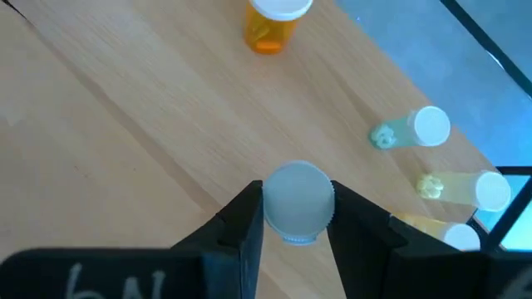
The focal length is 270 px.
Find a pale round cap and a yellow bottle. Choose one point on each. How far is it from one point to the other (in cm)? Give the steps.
Pale round cap: pixel (298, 190), depth ≈ 9.6 cm
Yellow bottle: pixel (272, 15), depth ≈ 16.0 cm
Gap across the image ≈ 9.5 cm
Depth gap = 16.0 - 9.6 = 6.4 cm
Distance = sqrt(gap across the image^2 + depth gap^2) = sqrt(9.5^2 + 6.4^2) = 11.5 cm
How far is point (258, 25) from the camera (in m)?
0.196
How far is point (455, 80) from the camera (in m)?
1.309
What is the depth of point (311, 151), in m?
0.222
